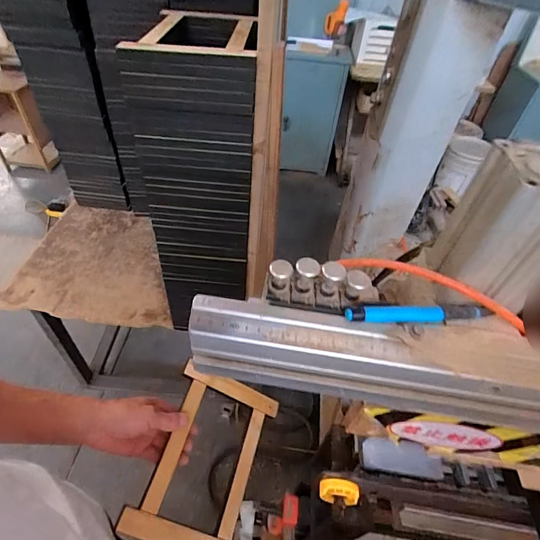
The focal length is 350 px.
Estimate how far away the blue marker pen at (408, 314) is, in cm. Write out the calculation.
Opposite edges: (343, 314), (491, 314)
Real size across the line of sight ≈ 12.1 cm
Size in the image = 491 − 343 = 148 px
Distance from the camera = focal length × real size / size in the image = 350 × 12.1 / 148 = 28.6 cm
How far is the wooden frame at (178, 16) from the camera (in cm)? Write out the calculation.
Opposite edges: (119, 42), (257, 51)
Real size across the line of sight ≈ 20.9 cm
Size in the image = √((257 − 119)² + (51 − 42)²) = 138 px
Distance from the camera = focal length × real size / size in the image = 350 × 20.9 / 138 = 53.0 cm
